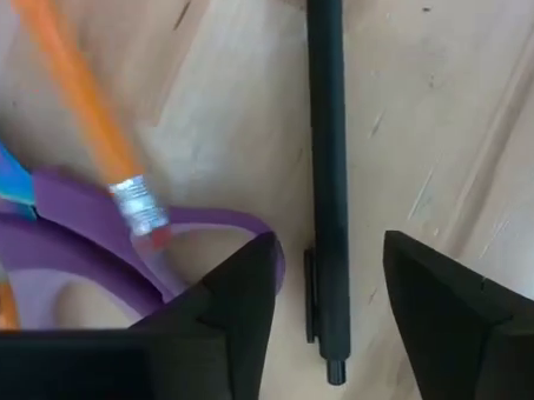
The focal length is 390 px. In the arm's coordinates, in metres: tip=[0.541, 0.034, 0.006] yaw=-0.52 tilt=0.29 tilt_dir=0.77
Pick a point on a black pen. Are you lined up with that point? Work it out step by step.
Black pen: at (328, 278)
Where the gripper would land: (333, 248)
Error right in the picture ≈ -0.002 m
Error up in the picture ≈ -0.009 m
Picture right, in the arm's axes = (cos(yaw), sin(yaw)) = (cos(-0.52), sin(-0.52)) = (0.868, -0.497)
Picture up, in the arm's axes = (-sin(yaw), cos(yaw)) = (0.497, 0.868)
Move = error right * picture right + error up * picture up = -0.002 * (0.868, -0.497) + (-0.009) * (0.497, 0.868) = (-0.006, -0.007) m
New position = tip + move = (0.541, 0.034) + (-0.006, -0.007) = (0.535, 0.027) m
Length of the move = sqrt((-0.006)^2 + (-0.007)^2) = 0.009 m
Lined up (within 0.02 m)? 0.009 < 0.02, so yes
